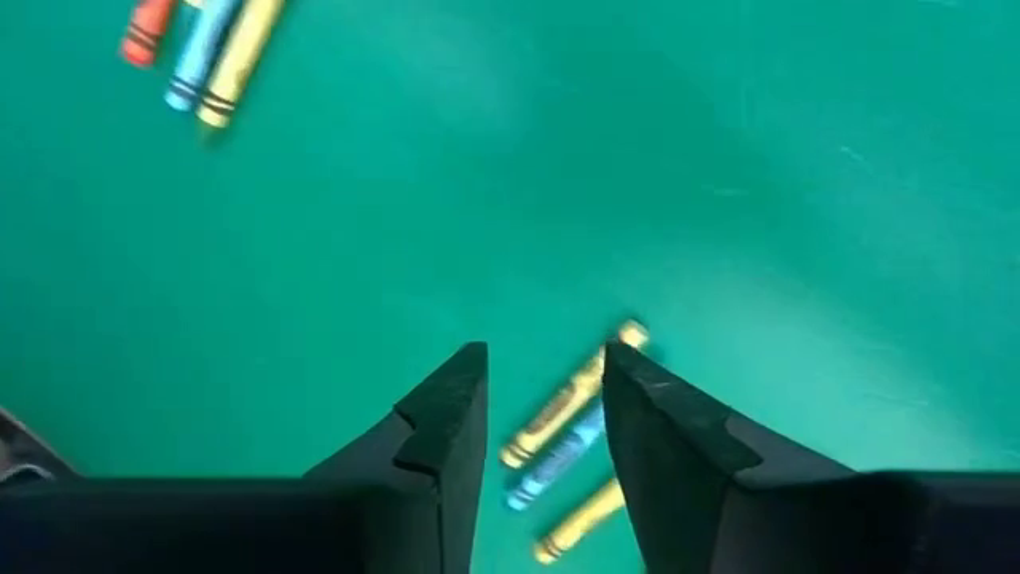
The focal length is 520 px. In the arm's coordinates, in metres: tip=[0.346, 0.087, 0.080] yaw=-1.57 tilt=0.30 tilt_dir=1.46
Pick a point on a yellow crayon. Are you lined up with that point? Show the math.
Yellow crayon: at (582, 388)
Going straight down, the gripper lands at: (605, 267)
Error right in the picture ≈ -0.005 m
Error up in the picture ≈ -0.046 m
Picture right, in the arm's axes = (cos(yaw), sin(yaw)) = (cos(-1.57), sin(-1.57)) = (0.001, -1.000)
Picture up, in the arm's axes = (-sin(yaw), cos(yaw)) = (1.000, 0.001)
Move = error right × picture right + error up × picture up = -0.005 × (0.001, -1.000) + (-0.046) × (1.000, 0.001) = (-0.046, 0.005) m
Target = tip + move = (0.346, 0.087) + (-0.046, 0.005) = (0.300, 0.092) m
Distance to move = √((-0.046)² + 0.005²) = 0.046 m
Lined up (within 0.02 m)? 0.046 ≥ 0.02, so no
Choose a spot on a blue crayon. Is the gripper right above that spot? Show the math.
Blue crayon: at (207, 37)
Going straight down, the gripper lands at: (605, 267)
Error right in the picture ≈ -0.141 m
Error up in the picture ≈ 0.076 m
Picture right, in the arm's axes = (cos(yaw), sin(yaw)) = (cos(-1.57), sin(-1.57)) = (0.001, -1.000)
Picture up, in the arm's axes = (-sin(yaw), cos(yaw)) = (1.000, 0.001)
Move = error right × picture right + error up × picture up = -0.141 × (0.001, -1.000) + 0.076 × (1.000, 0.001) = (0.076, 0.141) m
Target = tip + move = (0.346, 0.087) + (0.076, 0.141) = (0.422, 0.228) m
Distance to move = √(0.076² + 0.141²) = 0.160 m
Lined up (within 0.02 m)? 0.160 ≥ 0.02, so no
